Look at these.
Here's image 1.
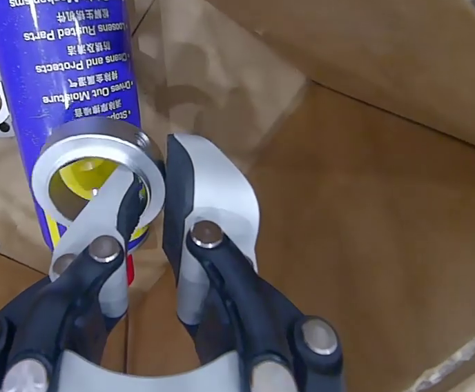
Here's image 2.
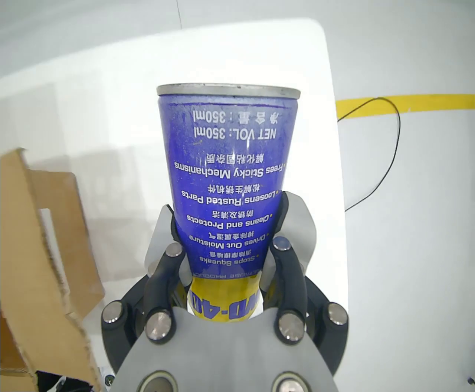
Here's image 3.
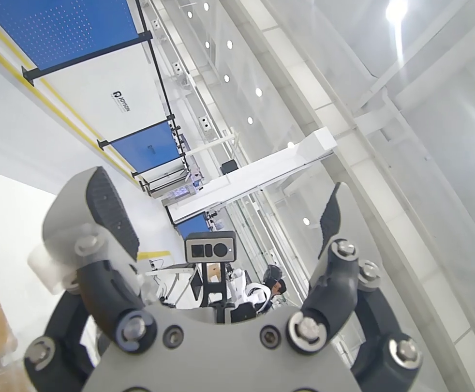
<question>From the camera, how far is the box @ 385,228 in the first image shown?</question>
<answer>Roughly 14.5 cm.</answer>
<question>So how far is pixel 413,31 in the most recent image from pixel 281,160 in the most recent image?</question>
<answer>Estimated: 373.3 cm.</answer>
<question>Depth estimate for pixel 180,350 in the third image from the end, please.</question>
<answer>About 20.5 cm.</answer>
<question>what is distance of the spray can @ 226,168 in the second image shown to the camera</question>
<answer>Maybe 7.2 cm.</answer>
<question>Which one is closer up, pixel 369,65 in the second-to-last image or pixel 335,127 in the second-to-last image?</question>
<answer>Going with pixel 335,127 in the second-to-last image.</answer>
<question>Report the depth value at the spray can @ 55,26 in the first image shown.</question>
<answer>Roughly 11.4 cm.</answer>
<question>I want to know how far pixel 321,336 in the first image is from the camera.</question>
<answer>7.8 cm, roughly.</answer>
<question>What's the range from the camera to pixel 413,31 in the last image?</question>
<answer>I'd estimate 400.9 cm.</answer>
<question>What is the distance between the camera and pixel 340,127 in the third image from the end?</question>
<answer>18.5 cm.</answer>
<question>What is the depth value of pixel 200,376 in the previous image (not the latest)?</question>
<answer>Around 4.7 cm.</answer>
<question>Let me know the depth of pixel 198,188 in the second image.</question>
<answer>Looks like 7.7 cm.</answer>
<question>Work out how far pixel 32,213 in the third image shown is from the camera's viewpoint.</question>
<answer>It's roughly 47.5 cm from the lens.</answer>
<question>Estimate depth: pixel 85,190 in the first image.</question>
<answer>Pixel 85,190 in the first image sits about 12.0 cm away.</answer>
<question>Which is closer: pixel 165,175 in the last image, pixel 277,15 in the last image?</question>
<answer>It looks like pixel 165,175 in the last image is nearer.</answer>
